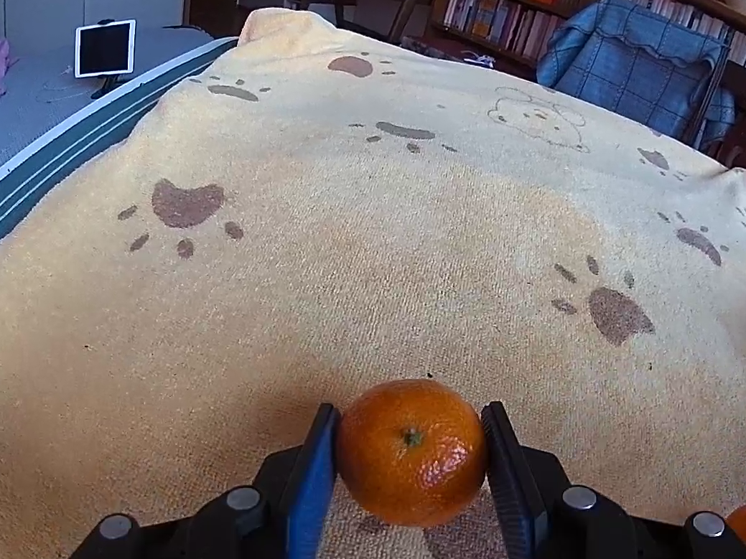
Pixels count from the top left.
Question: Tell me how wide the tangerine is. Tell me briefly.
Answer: My estimate is 3.7 centimetres.

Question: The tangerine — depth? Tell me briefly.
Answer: The camera is 9.7 centimetres from the tangerine.

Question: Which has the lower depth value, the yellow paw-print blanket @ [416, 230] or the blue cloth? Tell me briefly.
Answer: The yellow paw-print blanket, by the look of it.

